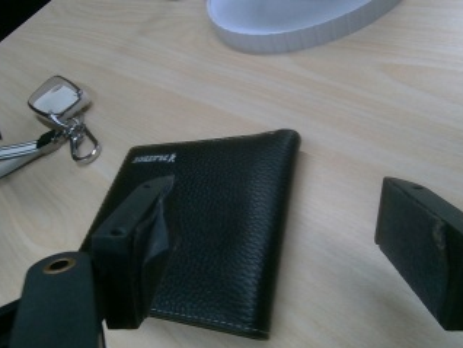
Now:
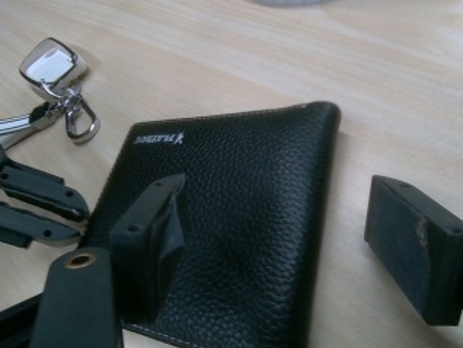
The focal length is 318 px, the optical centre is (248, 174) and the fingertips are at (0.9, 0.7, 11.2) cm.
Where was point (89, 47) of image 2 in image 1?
[92, 84]
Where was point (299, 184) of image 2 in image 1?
[266, 190]
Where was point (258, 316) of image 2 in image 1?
[233, 289]
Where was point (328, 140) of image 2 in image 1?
[290, 158]
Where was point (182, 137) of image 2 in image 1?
[174, 157]
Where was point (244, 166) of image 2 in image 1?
[225, 178]
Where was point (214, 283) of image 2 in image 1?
[198, 267]
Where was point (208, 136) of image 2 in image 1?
[196, 155]
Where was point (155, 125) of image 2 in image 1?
[150, 148]
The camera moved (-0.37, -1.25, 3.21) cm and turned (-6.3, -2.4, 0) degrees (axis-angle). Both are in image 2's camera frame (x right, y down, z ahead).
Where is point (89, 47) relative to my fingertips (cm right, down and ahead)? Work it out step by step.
In image 1: (92, 84)
Lens distortion: small
Corrected for the turn = (92, 84) rotated by (6.3, 2.4, 0) degrees = (103, 47)
Parallax in x = 103 - 89 = 14 px
Pixels from centre = 103 - 248 = -145 px
Depth = (focal length * move right - pixels from centre * move ahead) / parallax = (318 * (-0.37) - (-145) * 3.21) / 14 = (-117.66 - (-465.45)) / 14 = 347.79 / 14 = 24.8 cm
Right of the camera = (x - centre x) * depth / focal length = (89 - 248) * 24.8 / 318 = -12.4 cm
Down from the camera = (y - centre y) * depth / focal length = (47 - 174) * 24.8 / 318 = -9.9 cm
Offset = (right, down, depth) - fingertips = (-12.4, -9.9, 24.8) - (0.9, 0.7, 11.2) = (-13.3, -10.6, 13.6) cm
Between the fingers? no
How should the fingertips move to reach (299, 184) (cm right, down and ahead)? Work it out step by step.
In image 1: (266, 190)
Lens distortion: small
Corrected for the turn = (266, 190) rotated by (6.3, 2.4, 0) degrees = (279, 155)
Parallax in y = 155 - 184 = -29 px
Pixels from centre = 155 - 174 = -19 px
Depth = (focal length * move down - pixels from centre * move ahead) / parallax = (318 * (-1.25) - (-19) * 3.21) / (-29) = (-397.5 - (-60.99)) / (-29) = -336.51 / (-29) = 11.6 cm
Right of the camera = (x - centre x) * depth / focal length = (299 - 248) * 11.6 / 318 = 1.9 cm
Down from the camera = (y - centre y) * depth / focal length = (184 - 174) * 11.6 / 318 = 0.4 cm
Offset = (right, down, depth) - fingertips = (1.9, 0.4, 11.6) - (0.9, 0.7, 11.2) = (1.0, -0.3, 0.4) cm
Between the fingers? yes
